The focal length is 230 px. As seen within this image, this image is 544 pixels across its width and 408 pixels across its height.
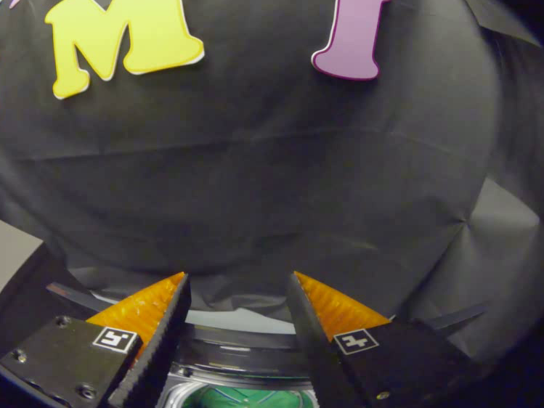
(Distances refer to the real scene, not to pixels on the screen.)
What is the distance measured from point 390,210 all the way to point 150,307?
556mm

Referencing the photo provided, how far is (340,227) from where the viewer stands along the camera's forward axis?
1.912ft

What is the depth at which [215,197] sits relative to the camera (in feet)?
1.710

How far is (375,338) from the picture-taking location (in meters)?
0.072

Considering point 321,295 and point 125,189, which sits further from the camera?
point 125,189

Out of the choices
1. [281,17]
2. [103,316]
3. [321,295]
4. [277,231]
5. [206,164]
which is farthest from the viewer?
[277,231]

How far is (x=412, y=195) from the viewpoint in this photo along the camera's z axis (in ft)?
1.592

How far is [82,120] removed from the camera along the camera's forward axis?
0.346m

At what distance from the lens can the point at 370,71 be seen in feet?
1.071

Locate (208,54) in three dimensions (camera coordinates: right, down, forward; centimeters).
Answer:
(-9.4, -27.2, 28.9)

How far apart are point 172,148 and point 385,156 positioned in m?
0.440

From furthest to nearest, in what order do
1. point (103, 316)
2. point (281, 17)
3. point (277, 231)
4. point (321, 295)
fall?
point (277, 231) > point (281, 17) > point (321, 295) > point (103, 316)

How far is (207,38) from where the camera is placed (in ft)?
0.869

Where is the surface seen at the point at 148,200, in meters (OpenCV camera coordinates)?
(-0.305, -0.007, 0.525)

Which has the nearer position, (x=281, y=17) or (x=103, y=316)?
(x=103, y=316)

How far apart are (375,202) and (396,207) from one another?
2.36 inches

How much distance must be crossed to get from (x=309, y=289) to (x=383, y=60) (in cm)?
43.8

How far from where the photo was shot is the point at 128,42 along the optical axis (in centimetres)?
23.7

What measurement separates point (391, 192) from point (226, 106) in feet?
1.358

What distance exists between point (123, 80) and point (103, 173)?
0.279 metres

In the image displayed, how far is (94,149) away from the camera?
0.408m

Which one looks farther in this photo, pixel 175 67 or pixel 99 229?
pixel 99 229

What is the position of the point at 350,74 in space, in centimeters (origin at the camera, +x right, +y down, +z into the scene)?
(14.7, -25.5, 33.4)
